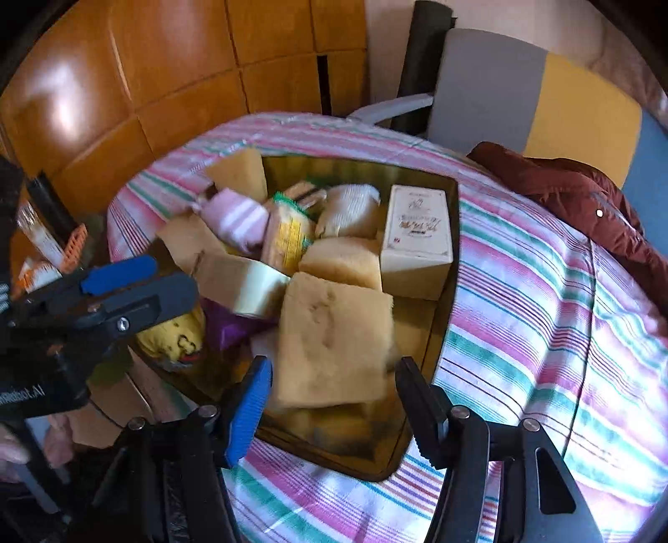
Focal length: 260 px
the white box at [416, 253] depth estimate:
0.171 m
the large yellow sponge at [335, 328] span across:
0.060 m
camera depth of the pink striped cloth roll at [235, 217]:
0.208 m
